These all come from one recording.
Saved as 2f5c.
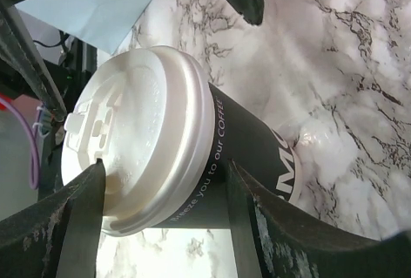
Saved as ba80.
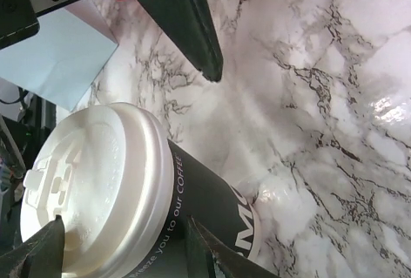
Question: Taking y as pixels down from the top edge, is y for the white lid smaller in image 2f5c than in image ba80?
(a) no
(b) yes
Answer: b

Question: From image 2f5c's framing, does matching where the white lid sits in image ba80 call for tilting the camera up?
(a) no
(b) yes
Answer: b

